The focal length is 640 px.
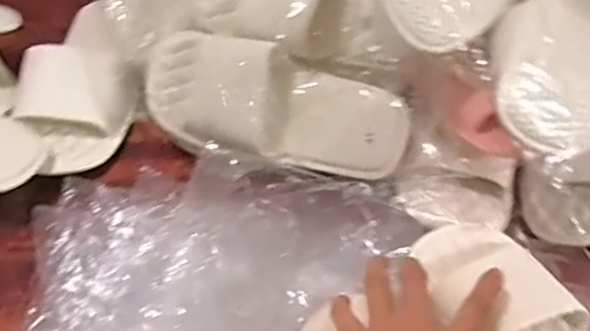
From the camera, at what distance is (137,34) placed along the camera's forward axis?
2.055ft

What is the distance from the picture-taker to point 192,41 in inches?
23.04

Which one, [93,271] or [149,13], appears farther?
[149,13]

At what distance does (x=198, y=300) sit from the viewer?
50.5 centimetres

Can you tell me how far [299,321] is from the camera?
50.4cm

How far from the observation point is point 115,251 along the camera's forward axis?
51.0 centimetres

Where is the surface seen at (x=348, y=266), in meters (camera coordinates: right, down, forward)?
(0.045, 0.085, 0.538)

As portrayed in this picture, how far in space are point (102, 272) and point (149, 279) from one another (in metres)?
0.04

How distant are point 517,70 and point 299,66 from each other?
200 mm

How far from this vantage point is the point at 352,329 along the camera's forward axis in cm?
41.8

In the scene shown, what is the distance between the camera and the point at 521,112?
0.45 m

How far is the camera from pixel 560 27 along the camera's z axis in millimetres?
475

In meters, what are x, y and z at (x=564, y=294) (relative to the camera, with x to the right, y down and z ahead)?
(0.208, 0.100, 0.498)

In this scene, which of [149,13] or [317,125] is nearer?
[317,125]

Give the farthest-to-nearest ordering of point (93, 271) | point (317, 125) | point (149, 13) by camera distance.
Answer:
1. point (149, 13)
2. point (317, 125)
3. point (93, 271)

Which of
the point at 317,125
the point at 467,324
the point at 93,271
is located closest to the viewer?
the point at 467,324

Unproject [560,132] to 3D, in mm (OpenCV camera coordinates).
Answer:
(190, -24, 459)

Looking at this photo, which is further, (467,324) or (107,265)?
(107,265)

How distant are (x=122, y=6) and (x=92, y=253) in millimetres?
271

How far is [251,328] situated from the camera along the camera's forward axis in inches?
19.69

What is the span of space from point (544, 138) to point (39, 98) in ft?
1.49

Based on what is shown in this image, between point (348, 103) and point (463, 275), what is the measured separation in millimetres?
173

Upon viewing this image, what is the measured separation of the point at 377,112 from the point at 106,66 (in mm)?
271
